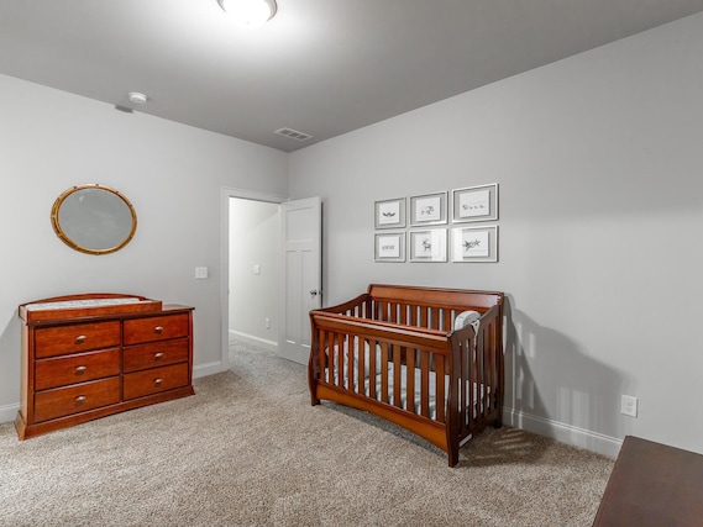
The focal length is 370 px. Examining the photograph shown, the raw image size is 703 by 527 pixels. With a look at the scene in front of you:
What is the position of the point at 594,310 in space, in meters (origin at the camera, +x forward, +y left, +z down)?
(2.36, -1.52, 0.29)

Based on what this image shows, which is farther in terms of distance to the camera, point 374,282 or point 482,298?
point 374,282

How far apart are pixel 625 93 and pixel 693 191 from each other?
2.27ft

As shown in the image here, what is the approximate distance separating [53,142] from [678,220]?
14.0ft

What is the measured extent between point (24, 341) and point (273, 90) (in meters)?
2.52

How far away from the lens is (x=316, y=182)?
417 centimetres

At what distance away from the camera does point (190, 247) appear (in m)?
3.69

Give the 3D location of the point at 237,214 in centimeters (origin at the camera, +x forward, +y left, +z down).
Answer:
(542, 165, -72)

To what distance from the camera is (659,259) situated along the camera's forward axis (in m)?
2.15

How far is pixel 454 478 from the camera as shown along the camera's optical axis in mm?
2028

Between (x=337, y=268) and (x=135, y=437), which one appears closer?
(x=135, y=437)

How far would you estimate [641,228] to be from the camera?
221 cm

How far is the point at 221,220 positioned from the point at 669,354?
3728mm

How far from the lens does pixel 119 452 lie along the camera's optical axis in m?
2.24

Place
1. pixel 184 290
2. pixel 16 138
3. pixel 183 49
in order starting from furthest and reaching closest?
pixel 184 290 → pixel 16 138 → pixel 183 49

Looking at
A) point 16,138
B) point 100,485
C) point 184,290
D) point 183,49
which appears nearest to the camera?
point 100,485

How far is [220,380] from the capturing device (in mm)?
3615

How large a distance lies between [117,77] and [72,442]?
250 cm

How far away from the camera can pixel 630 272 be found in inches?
88.3

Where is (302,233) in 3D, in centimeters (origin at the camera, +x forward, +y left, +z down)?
(416, 55, -33)

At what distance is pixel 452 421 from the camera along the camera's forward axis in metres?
2.15

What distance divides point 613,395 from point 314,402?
6.69ft

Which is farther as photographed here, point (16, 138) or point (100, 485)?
point (16, 138)
